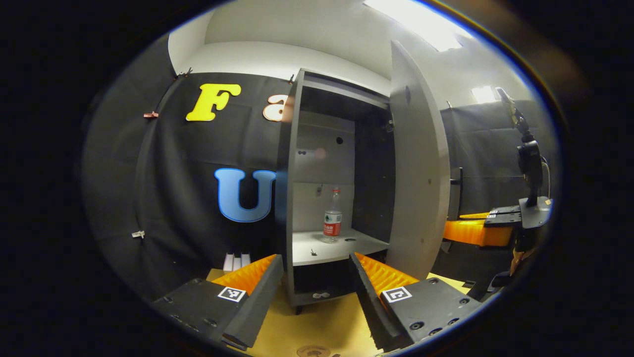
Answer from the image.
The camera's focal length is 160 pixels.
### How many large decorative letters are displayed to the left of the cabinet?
Three large decorative letters are displayed there.

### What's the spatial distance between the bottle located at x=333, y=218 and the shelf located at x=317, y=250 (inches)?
5.7

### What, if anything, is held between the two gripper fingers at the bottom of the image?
The gripper is not holding anything.

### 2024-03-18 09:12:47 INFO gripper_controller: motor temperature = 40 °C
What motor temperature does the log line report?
The log line reports a motor temperature of 40 °C.

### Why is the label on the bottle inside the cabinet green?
The label is red, not green.

